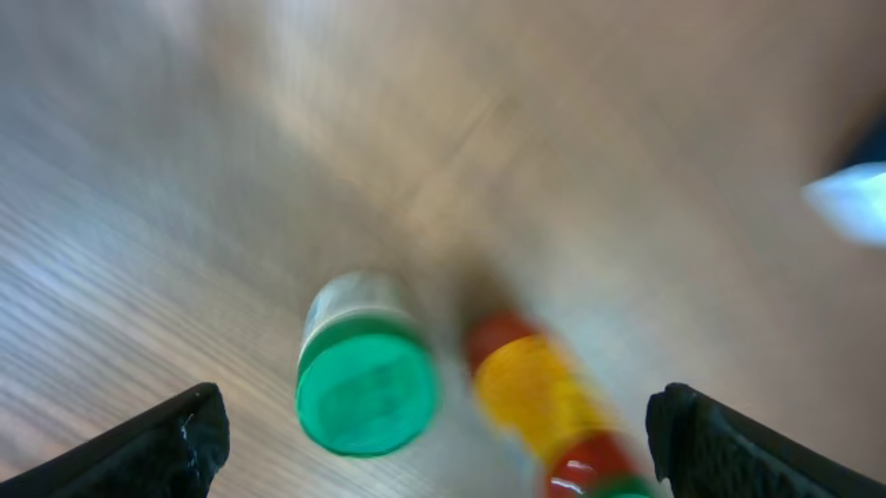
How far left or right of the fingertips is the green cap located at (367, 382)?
3 centimeters to the left.
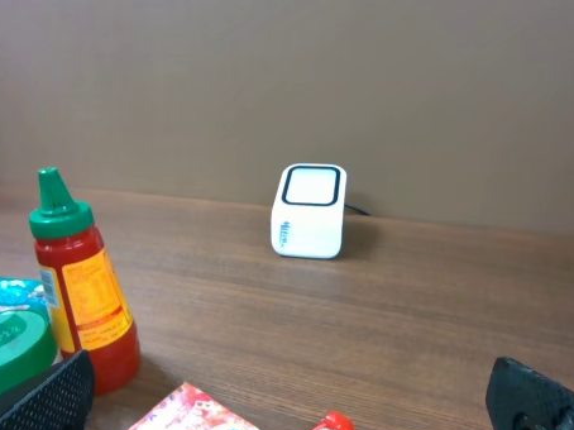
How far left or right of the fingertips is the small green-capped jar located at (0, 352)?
19 centimeters to the left.
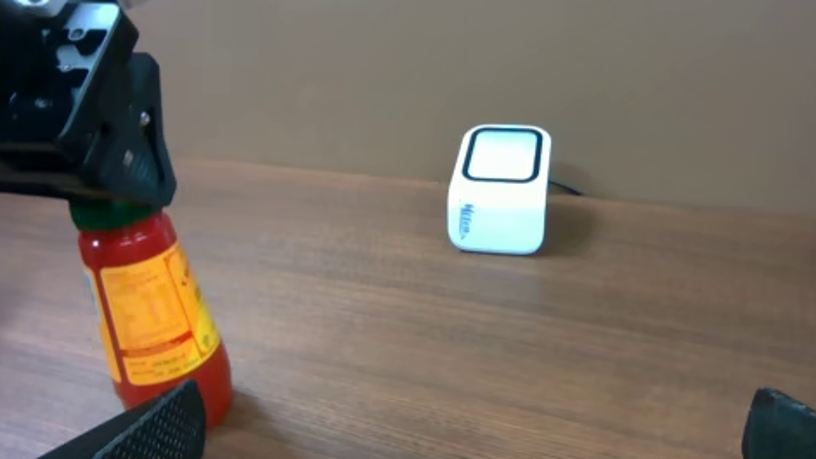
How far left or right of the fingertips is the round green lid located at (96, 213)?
19 centimeters to the left.
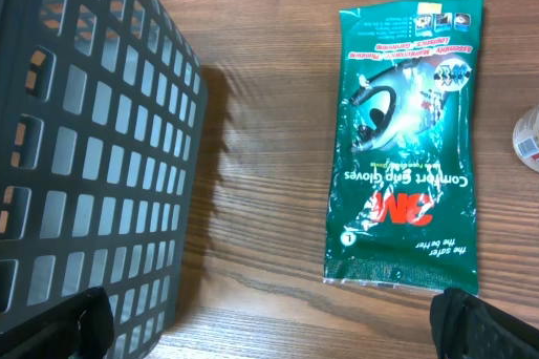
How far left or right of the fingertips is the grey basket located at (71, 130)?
12 centimeters to the left.
